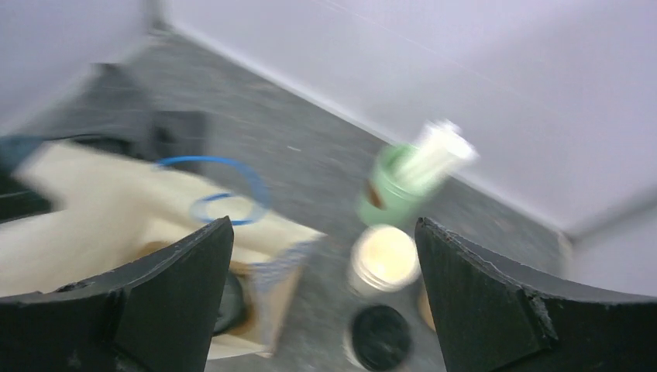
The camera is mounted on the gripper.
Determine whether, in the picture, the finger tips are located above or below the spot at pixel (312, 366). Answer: Above.
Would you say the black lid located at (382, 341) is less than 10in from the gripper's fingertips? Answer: No.
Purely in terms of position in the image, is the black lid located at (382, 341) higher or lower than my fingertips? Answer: Lower.
